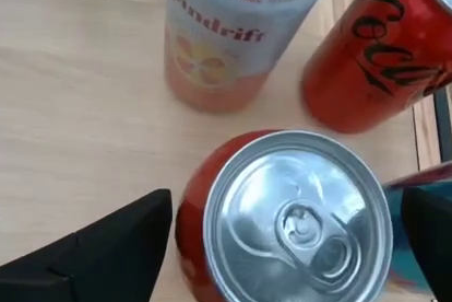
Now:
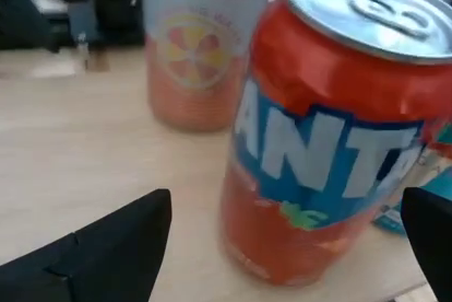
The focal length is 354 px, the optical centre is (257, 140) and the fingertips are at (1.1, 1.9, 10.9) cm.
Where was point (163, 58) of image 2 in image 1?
[173, 52]
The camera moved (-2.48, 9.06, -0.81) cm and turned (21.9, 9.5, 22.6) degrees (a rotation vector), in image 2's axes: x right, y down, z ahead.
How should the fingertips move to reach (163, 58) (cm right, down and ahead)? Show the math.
Same point in image 1: (173, 52)
Lens distortion: small
With the camera's turn undone = (173, 52) rotated by (-21.9, -9.5, -22.6) degrees = (107, 239)
Shift in y = 239 - 58 = 181 px
Pixels from centre = 239 - 140 = 99 px
Depth = (focal length · move down - pixels from centre · move ahead) / shift = (354 · 9.06 - 99 · (-0.81)) / 181 = (3207.24 - (-80.19)) / 181 = 3287.43 / 181 = 18.2 cm
Right of the camera = (x - centre x) · depth / focal length = (163 - 257) · 18.2 / 354 = -4.8 cm
Down from the camera = (y - centre y) · depth / focal length = (58 - 140) · 18.2 / 354 = -4.2 cm
From the fingertips = (right, down, depth) - fingertips = (-4.8, -4.2, 18.2) - (1.1, 1.9, 10.9) = (-5.9, -6.1, 7.3) cm
If I closed now, would that point be between the fingertips? no
